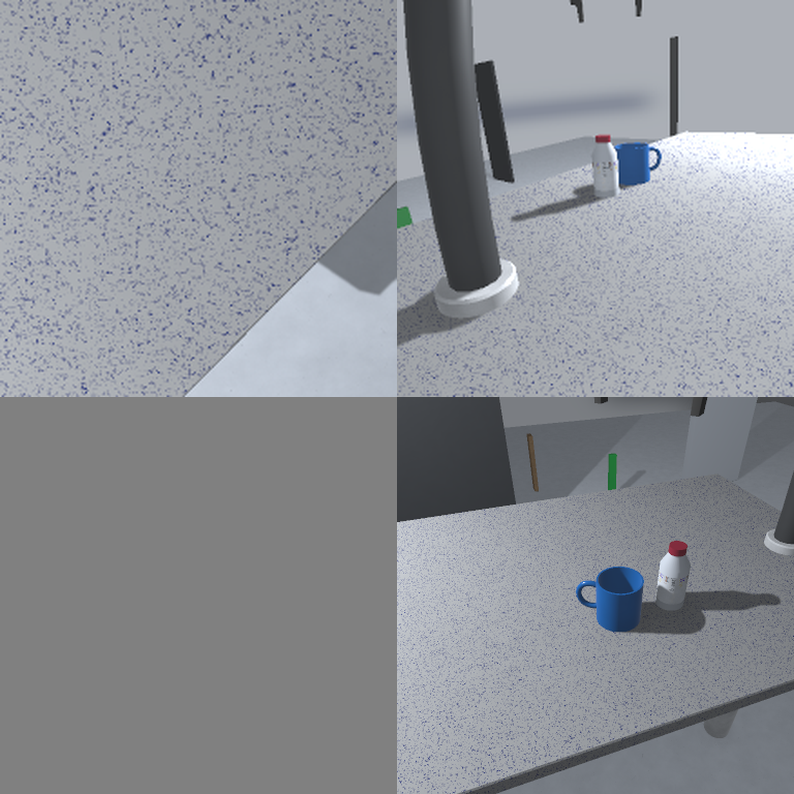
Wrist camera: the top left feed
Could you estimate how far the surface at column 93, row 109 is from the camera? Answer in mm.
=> 493 mm.
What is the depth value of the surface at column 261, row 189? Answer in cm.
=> 51.5 cm.
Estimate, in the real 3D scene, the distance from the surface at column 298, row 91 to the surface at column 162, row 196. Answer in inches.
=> 4.1 in.
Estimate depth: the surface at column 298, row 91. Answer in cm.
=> 48.2 cm.
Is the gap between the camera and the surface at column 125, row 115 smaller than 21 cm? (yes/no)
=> No.
